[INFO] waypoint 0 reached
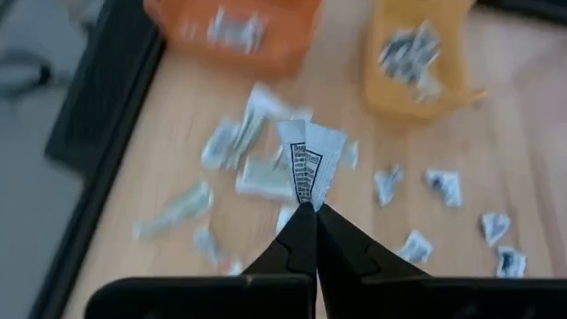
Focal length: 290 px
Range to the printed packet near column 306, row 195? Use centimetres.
10.6cm
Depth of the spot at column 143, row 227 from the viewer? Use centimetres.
30.3cm
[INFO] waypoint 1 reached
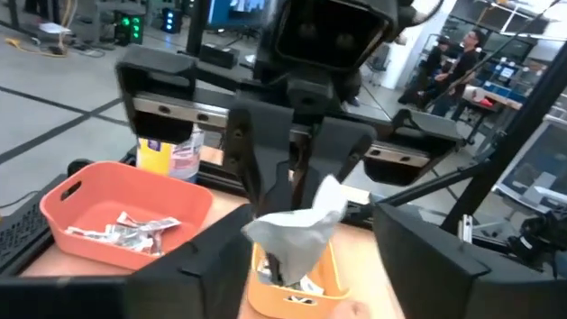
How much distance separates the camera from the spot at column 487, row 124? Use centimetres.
405.2cm
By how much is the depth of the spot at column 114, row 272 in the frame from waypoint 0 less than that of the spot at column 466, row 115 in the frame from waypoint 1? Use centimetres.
406.0cm
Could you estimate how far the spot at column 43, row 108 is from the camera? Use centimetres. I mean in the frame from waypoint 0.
117.9cm
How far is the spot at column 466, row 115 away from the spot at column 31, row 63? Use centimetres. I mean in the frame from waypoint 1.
541.3cm
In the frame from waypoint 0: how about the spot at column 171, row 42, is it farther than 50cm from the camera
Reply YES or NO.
NO
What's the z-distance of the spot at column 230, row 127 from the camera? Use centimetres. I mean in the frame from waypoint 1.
14.7cm
